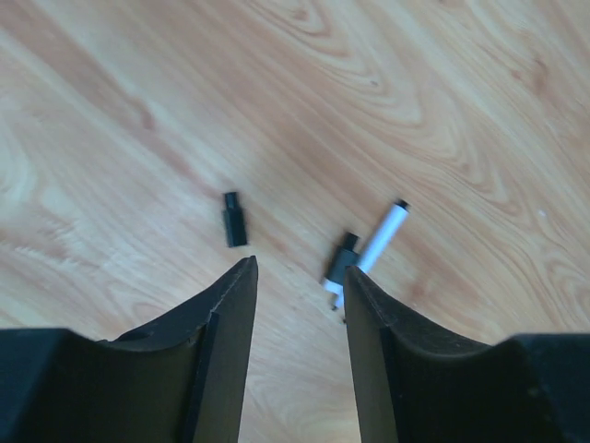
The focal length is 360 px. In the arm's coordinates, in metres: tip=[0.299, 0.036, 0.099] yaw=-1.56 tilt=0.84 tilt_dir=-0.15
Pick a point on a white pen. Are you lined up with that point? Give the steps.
White pen: pixel (396, 216)
Where the gripper would land if lowered vertically: (275, 247)
Offset right in the image ~ 0.079 m
Offset up in the image ~ 0.021 m
Image right, in the arm's axes = (cos(yaw), sin(yaw)) = (cos(-1.56), sin(-1.56)) = (0.011, -1.000)
Image up, in the arm's axes = (-sin(yaw), cos(yaw)) = (1.000, 0.011)
Move = offset right * image right + offset up * image up = 0.079 * (0.011, -1.000) + 0.021 * (1.000, 0.011) = (0.022, -0.079) m
New position = tip + move = (0.299, 0.036) + (0.022, -0.079) = (0.321, -0.043) m
Length of the move = sqrt(0.022**2 + (-0.079)**2) = 0.082 m
Lined up (within 0.02 m)? 0.082 >= 0.02, so no
